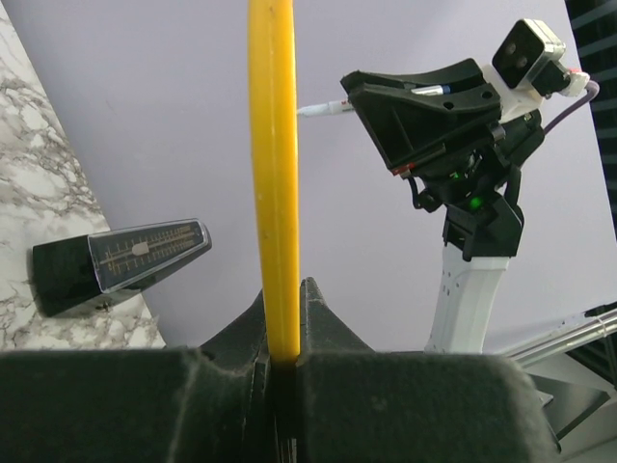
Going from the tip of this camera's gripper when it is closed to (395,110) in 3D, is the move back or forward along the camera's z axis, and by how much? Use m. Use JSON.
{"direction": "forward", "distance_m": 0.136}

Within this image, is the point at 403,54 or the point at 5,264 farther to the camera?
the point at 403,54

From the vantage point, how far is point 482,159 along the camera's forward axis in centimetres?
38.1

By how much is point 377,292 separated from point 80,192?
23.14 inches

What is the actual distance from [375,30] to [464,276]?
0.512 m

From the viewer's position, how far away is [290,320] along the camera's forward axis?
8.0 centimetres

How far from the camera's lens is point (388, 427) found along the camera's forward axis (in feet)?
0.101

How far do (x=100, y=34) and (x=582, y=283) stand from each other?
43.16 inches

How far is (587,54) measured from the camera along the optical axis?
2.131m

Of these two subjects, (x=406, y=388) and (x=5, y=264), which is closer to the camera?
(x=406, y=388)

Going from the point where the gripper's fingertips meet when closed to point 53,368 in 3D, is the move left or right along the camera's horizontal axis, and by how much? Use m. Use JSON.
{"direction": "left", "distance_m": 0.017}

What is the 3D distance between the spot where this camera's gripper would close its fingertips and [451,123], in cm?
22.0

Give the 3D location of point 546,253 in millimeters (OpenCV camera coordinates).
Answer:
(504, 37, 803)

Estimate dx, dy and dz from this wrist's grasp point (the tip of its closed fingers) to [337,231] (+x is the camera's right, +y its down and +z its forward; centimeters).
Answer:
(6.1, -2.9, 62.0)

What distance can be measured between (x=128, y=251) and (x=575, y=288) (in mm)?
889

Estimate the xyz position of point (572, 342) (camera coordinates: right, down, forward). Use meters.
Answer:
(0.566, 0.231, 0.809)

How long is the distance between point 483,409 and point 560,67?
1.150ft

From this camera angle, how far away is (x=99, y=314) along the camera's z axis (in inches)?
21.76

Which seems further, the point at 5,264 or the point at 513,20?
the point at 513,20

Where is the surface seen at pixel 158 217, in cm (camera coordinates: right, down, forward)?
(-29.7, -3.6, 73.4)

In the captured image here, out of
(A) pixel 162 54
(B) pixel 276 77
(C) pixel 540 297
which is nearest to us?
(B) pixel 276 77

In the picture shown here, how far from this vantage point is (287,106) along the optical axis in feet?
0.204

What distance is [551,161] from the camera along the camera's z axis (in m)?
0.766

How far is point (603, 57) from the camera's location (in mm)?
2068

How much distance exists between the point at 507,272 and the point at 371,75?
2.202 feet

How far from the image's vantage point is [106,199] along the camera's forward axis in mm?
715

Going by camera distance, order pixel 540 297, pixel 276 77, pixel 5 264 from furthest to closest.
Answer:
1. pixel 540 297
2. pixel 5 264
3. pixel 276 77
